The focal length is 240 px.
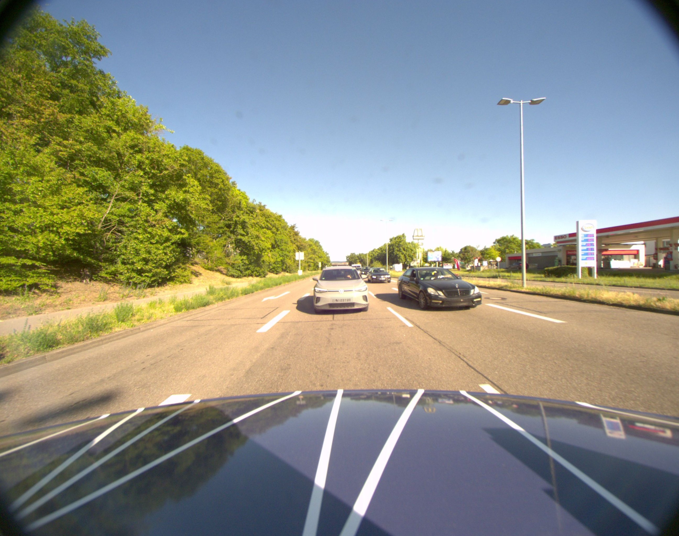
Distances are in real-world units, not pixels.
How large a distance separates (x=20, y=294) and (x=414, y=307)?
1398 centimetres

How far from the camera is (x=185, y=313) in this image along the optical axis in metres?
8.55

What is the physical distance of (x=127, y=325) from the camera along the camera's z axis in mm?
6721

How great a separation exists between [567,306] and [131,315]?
14670mm

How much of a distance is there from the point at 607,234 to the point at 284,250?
148 feet

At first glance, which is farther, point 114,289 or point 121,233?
point 121,233

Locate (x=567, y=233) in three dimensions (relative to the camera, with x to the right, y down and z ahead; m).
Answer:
(34.73, -5.68, 36.58)

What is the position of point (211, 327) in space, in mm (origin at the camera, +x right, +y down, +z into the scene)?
(-3923, 1735, 7233)

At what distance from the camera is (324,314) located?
27.9 feet

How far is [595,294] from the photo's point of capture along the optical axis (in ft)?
29.9

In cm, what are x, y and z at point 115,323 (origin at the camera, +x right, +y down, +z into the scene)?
(-600, 141, 634)

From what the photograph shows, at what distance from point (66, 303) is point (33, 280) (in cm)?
120

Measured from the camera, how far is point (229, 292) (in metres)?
14.4

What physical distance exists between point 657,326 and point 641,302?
2720 millimetres

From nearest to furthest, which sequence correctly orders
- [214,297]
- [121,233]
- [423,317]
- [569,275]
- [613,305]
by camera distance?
[423,317]
[613,305]
[214,297]
[121,233]
[569,275]

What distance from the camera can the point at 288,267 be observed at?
48926 millimetres

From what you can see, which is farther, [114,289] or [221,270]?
[221,270]

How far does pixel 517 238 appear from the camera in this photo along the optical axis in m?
72.1

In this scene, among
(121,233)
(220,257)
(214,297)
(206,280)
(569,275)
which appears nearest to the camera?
(214,297)

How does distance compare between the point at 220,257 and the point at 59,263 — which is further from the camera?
the point at 220,257

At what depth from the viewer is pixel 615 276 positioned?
27.0 metres

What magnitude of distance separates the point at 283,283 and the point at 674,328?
21.2 metres

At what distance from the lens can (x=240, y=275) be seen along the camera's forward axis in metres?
24.6
